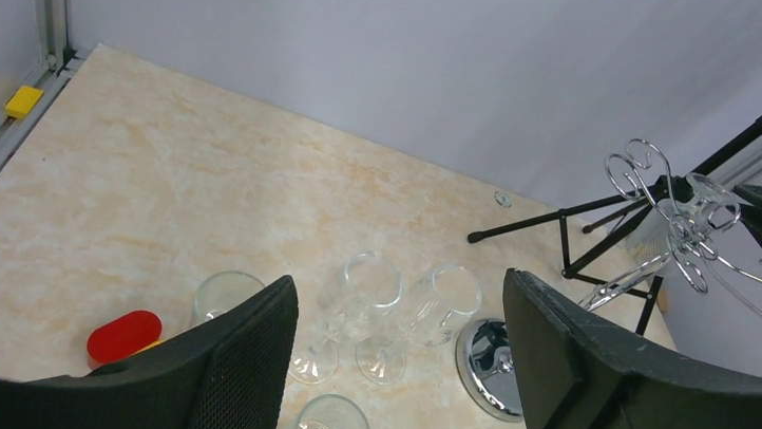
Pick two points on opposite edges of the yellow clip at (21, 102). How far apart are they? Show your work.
True size ≈ 5.0 cm
Edge pixels: (11, 116), (34, 88)
Size in the image = √((34 − 11)² + (116 − 88)²) = 36 px
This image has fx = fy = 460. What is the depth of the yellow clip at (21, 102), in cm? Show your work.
Distance = focal length × true size / size in the image = 460 × 5.0 / 36 = 63.9 cm
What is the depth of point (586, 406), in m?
0.083
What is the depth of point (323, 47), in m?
0.695
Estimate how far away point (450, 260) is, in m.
0.743
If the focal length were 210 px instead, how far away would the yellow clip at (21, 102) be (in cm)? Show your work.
Distance = focal length × true size / size in the image = 210 × 5.0 / 36 = 29.2 cm
